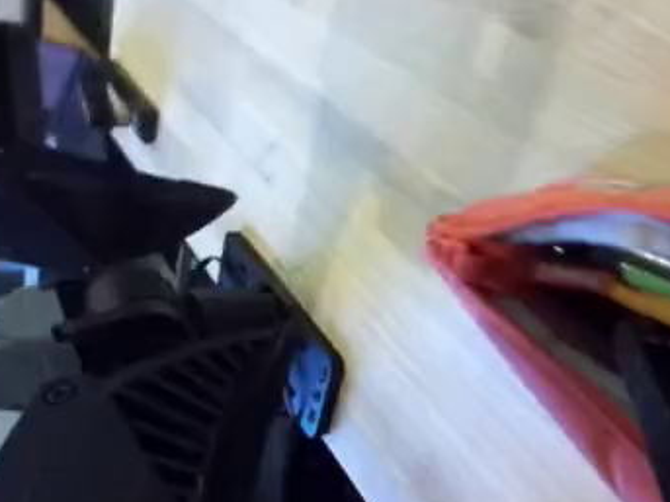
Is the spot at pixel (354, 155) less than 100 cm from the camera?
Yes.
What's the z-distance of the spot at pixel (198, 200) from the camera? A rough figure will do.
32 cm.
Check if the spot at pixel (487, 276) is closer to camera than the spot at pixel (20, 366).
Yes.
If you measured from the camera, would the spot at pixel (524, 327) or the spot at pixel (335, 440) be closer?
The spot at pixel (524, 327).
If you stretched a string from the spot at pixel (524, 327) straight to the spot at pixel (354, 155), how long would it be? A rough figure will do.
27 cm.
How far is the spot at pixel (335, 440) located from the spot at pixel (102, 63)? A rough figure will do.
62 cm.
